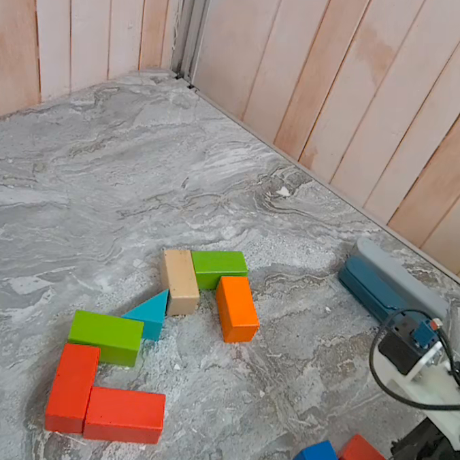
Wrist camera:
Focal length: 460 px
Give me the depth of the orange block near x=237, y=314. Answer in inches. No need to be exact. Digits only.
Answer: 18
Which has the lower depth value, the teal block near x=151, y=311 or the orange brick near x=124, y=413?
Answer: orange brick
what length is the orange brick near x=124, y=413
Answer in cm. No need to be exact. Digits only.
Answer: 6
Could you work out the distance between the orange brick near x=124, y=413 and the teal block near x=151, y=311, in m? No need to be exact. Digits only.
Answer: 0.09
